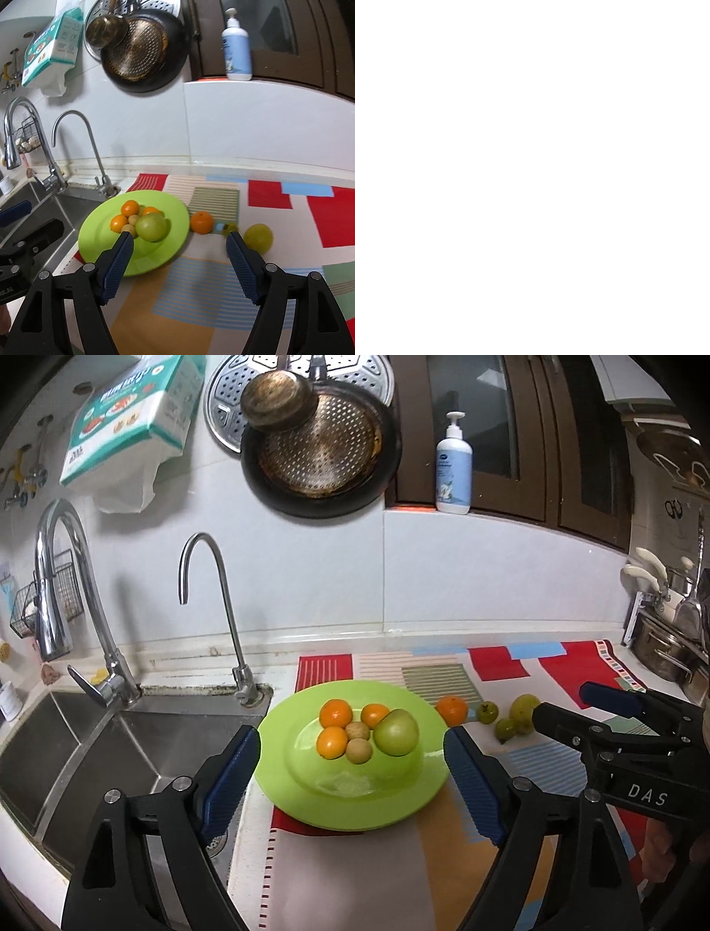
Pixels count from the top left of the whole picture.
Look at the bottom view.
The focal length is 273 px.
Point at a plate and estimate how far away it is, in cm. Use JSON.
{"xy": [310, 802], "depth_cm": 22.3}
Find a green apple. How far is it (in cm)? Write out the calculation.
Pixel: (395, 732)
Opposite edges: (380, 751), (414, 718)
Apparent size = √((414 − 380)² + (751 − 718)²) = 47 px
Physical size ≈ 4.9 cm
Distance from the camera = focal length × physical size ÷ apparent size = 273 × 4.9 ÷ 47 = 28.5 cm
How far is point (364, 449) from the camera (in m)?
0.280
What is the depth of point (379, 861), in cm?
18.1
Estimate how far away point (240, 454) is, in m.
0.292
